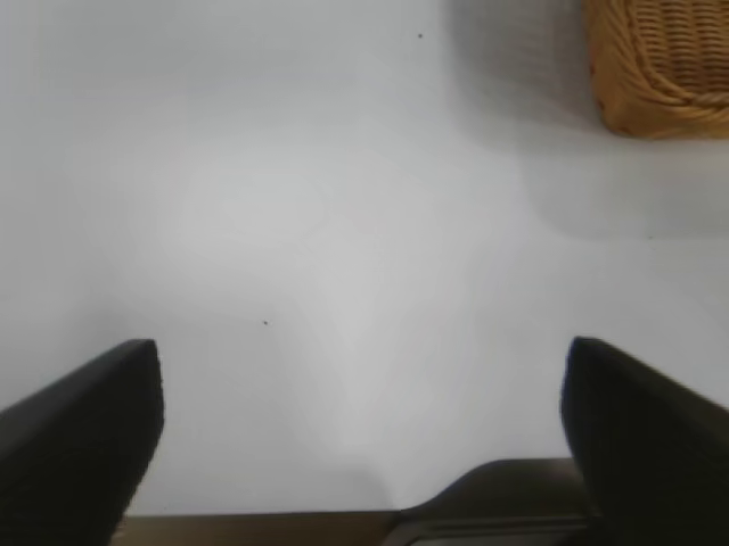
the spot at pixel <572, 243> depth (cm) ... 34
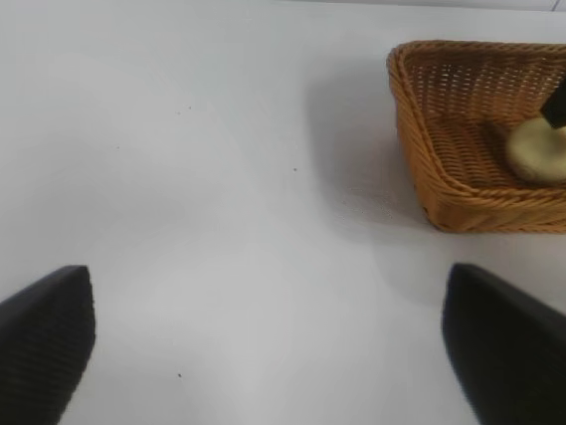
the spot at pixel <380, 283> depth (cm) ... 41
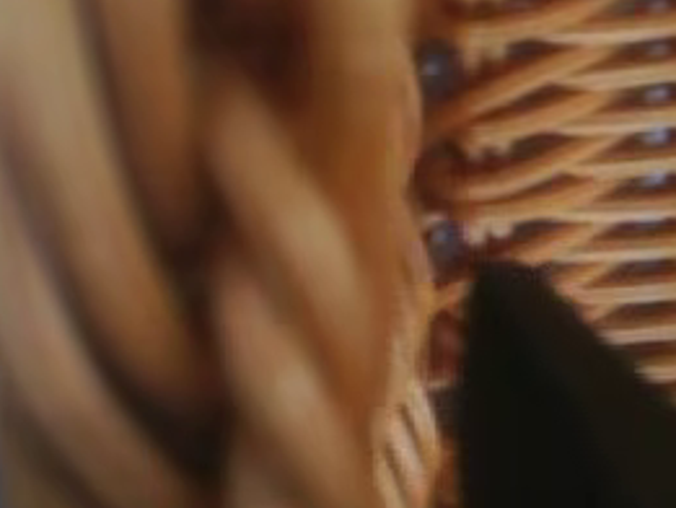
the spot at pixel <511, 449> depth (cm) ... 9
